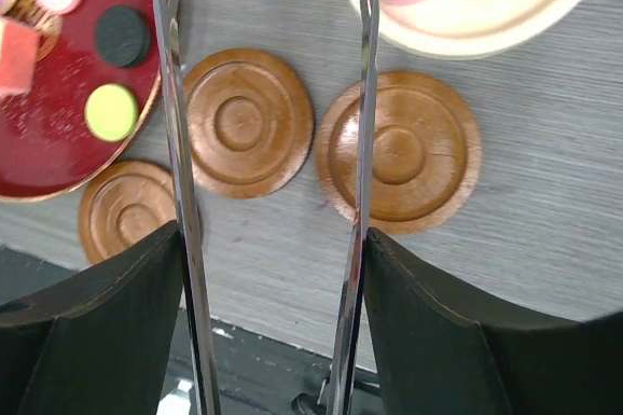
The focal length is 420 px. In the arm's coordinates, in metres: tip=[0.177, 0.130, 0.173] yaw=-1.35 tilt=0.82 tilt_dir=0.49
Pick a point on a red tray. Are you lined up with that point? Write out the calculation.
Red tray: at (27, 147)
Where the gripper would land, going straight down: (336, 188)
Offset right in the image ≈ -0.269 m
Offset up in the image ≈ 0.028 m
Image right, in the arm's axes = (cos(yaw), sin(yaw)) = (cos(-1.35), sin(-1.35)) = (0.219, -0.976)
Image up, in the arm's axes = (-sin(yaw), cos(yaw)) = (0.976, 0.219)
Move = offset right * image right + offset up * image up = -0.269 * (0.219, -0.976) + 0.028 * (0.976, 0.219) = (-0.032, 0.269) m
Target = tip + move = (0.177, 0.130) + (-0.032, 0.269) = (0.145, 0.399) m
Length of the move = sqrt((-0.032)^2 + 0.269^2) = 0.271 m
Lined up (within 0.02 m)? 0.271 >= 0.02, so no
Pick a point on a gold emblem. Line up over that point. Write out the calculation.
Gold emblem: at (27, 12)
Where the gripper would land, going straight down: (336, 188)
Offset right in the image ≈ -0.261 m
Offset up in the image ≈ 0.140 m
Image right, in the arm's axes = (cos(yaw), sin(yaw)) = (cos(-1.35), sin(-1.35)) = (0.219, -0.976)
Image up, in the arm's axes = (-sin(yaw), cos(yaw)) = (0.976, 0.219)
Move = offset right * image right + offset up * image up = -0.261 * (0.219, -0.976) + 0.140 * (0.976, 0.219) = (0.079, 0.285) m
Target = tip + move = (0.177, 0.130) + (0.079, 0.285) = (0.256, 0.415) m
Length of the move = sqrt(0.079^2 + 0.285^2) = 0.296 m
Lined up to begin with (within 0.02 m)? 0.296 >= 0.02, so no
